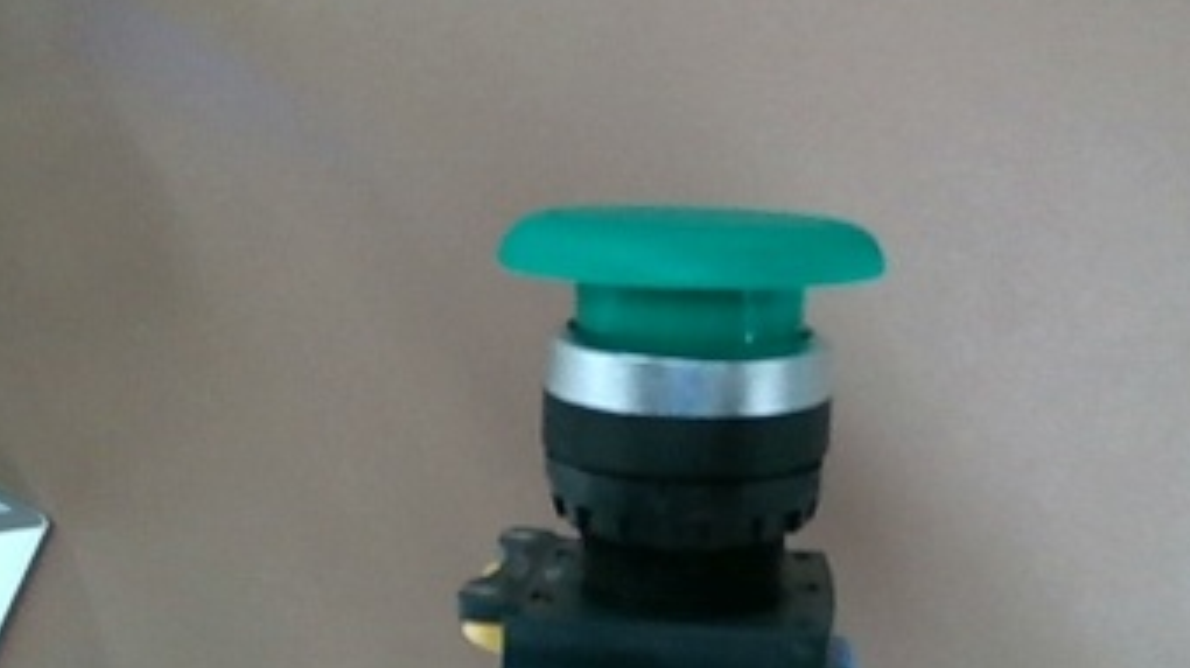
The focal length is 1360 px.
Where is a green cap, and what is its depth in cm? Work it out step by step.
Pixel: (677, 281)
Edges: (688, 354), (694, 211)
Size in the image = √((694 - 688)² + (354 - 211)²) = 143 px
True size ≈ 1.3 cm
Distance = focal length × true size / size in the image = 1360 × 1.3 / 143 = 12.4 cm
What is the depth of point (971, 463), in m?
0.410
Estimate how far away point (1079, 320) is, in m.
0.408
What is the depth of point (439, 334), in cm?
43.8
